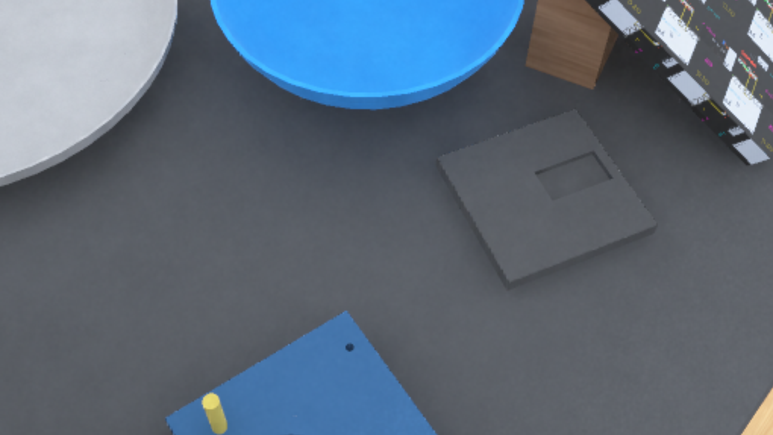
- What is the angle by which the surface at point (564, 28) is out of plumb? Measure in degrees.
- 0°
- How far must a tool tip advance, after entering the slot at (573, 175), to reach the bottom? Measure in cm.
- 0.4 centimetres
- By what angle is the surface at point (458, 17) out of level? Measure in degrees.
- 35°
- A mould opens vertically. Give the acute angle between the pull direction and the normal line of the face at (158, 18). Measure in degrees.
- 34°
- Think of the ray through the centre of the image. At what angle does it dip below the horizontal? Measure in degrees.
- 57°
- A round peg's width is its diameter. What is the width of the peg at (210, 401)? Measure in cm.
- 0.7 centimetres
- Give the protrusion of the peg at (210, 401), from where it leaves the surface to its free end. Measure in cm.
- 3.0 centimetres
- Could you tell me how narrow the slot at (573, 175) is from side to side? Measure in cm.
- 2.1 centimetres
